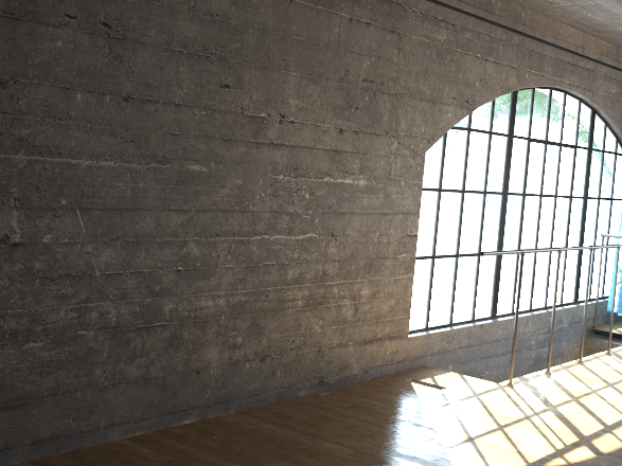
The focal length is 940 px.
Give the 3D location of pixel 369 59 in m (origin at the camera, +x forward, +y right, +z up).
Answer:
(5.23, 0.33, 0.98)

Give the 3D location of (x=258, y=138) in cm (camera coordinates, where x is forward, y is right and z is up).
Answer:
(460, -26, 47)

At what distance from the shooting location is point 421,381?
5.70m

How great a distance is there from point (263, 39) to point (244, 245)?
101 cm

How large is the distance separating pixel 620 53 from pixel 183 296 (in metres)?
5.43

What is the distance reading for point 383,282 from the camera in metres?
5.62

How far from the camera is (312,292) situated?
5095mm

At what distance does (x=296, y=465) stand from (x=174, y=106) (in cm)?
163

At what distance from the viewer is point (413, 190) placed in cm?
576

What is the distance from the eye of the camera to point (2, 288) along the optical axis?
3620 mm

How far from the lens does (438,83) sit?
5.83 m

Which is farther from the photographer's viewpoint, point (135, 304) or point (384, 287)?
point (384, 287)

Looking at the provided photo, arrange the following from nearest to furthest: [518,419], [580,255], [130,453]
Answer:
[130,453] → [518,419] → [580,255]

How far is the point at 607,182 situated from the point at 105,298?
28.0 meters

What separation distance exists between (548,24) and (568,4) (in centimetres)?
60

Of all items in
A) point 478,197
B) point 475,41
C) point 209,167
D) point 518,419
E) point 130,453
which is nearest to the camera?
point 130,453

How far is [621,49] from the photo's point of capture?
818cm

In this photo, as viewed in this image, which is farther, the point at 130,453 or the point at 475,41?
the point at 475,41

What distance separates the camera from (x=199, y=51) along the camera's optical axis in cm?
422

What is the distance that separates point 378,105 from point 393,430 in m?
1.85

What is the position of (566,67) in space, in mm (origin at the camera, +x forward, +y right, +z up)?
(7308, 2044, 1323)

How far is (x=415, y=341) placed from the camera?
600 centimetres

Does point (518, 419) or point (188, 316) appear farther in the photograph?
point (518, 419)
